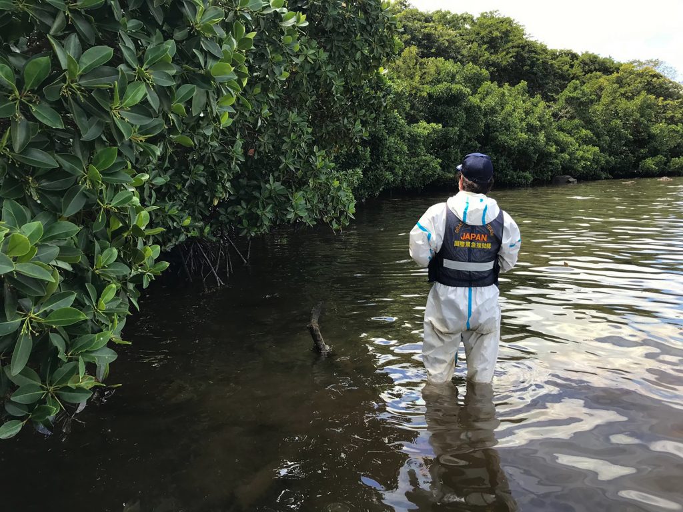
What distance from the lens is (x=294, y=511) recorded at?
3.30 meters

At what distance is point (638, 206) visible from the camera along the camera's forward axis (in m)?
20.2

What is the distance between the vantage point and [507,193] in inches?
1152

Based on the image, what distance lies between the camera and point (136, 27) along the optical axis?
309 centimetres

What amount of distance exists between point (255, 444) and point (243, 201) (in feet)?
17.5

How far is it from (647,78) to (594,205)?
38855 mm

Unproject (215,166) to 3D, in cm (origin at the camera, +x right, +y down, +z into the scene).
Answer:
(-186, -132, 741)

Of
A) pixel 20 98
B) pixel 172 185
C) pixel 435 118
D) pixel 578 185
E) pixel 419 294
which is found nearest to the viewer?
pixel 20 98

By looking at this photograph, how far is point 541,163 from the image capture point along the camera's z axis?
35750 mm

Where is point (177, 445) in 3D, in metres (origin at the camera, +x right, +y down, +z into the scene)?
(-1.36, 1.56, 4.16)

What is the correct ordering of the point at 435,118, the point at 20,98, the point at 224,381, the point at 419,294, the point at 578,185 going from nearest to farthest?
the point at 20,98
the point at 224,381
the point at 419,294
the point at 435,118
the point at 578,185

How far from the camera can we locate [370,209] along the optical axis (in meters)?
23.2

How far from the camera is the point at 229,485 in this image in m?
3.59

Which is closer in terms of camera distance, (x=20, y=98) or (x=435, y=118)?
(x=20, y=98)

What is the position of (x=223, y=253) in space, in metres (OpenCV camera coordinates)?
(-2.51, -0.05, 10.66)

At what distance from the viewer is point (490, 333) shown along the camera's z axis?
4715 mm

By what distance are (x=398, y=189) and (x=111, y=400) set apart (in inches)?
1006

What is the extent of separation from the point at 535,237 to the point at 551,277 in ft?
15.7

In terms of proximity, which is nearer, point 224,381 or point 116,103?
point 116,103

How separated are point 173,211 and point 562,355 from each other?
546 cm

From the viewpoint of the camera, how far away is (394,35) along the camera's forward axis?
935 cm

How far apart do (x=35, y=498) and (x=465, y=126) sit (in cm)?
2981

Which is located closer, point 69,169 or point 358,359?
point 69,169
